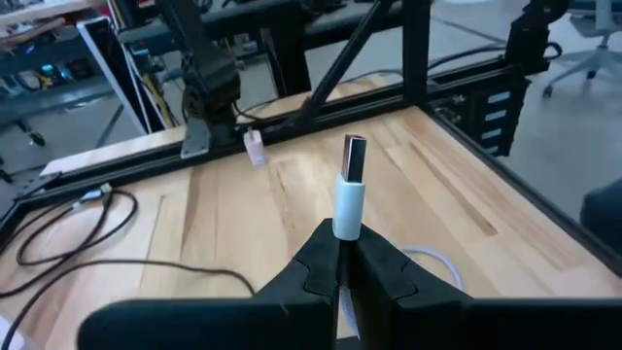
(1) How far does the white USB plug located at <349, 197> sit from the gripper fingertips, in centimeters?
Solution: 2.4
